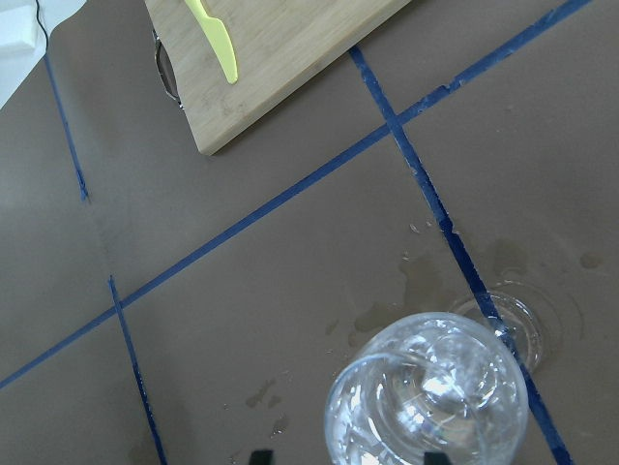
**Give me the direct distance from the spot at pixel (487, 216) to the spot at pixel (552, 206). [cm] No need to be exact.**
4 cm

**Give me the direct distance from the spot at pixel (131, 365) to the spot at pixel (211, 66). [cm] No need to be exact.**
36 cm

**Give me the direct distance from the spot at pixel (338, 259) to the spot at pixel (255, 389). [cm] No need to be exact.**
16 cm

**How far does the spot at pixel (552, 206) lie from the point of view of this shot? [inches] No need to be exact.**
12 in

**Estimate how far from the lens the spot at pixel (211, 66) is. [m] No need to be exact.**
0.46 m

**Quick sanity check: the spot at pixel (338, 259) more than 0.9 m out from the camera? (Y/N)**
N

